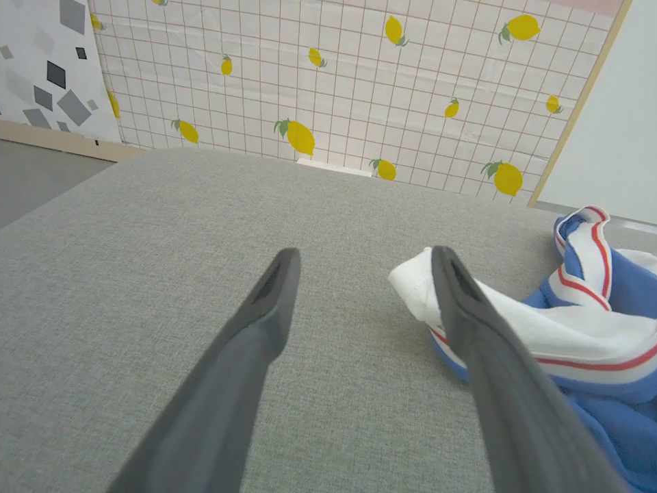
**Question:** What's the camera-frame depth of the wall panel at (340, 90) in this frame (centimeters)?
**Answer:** 82.9 centimeters

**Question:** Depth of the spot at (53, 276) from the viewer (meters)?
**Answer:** 0.256 meters

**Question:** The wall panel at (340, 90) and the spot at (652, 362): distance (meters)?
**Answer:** 0.824 meters

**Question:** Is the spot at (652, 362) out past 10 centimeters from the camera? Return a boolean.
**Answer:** true

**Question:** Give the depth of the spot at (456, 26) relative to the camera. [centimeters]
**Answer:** 69.6 centimeters

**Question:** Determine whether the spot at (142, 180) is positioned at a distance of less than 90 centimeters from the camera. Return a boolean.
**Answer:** true

